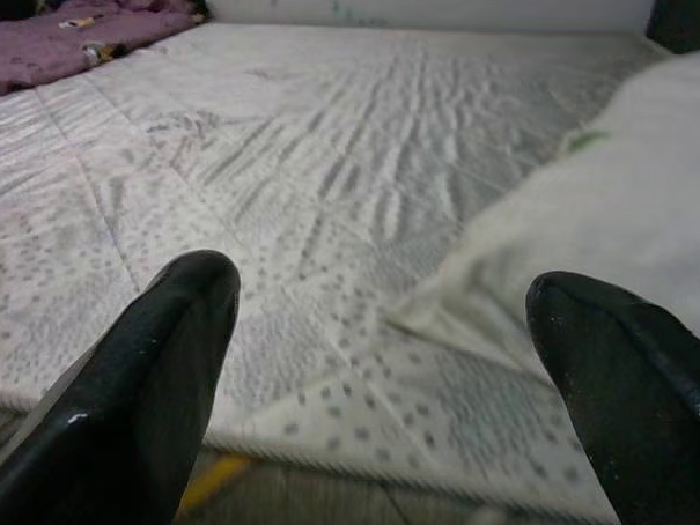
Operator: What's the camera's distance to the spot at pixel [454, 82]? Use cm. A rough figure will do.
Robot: About 91 cm
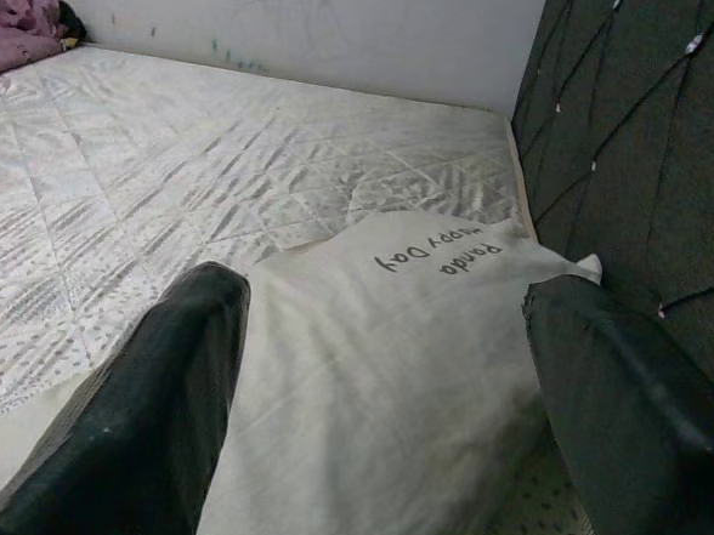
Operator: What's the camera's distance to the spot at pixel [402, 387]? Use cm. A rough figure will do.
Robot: About 36 cm
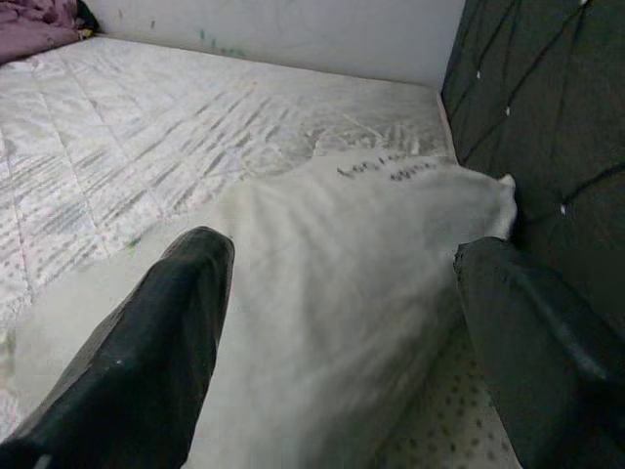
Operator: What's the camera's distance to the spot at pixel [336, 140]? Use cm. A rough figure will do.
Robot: About 95 cm
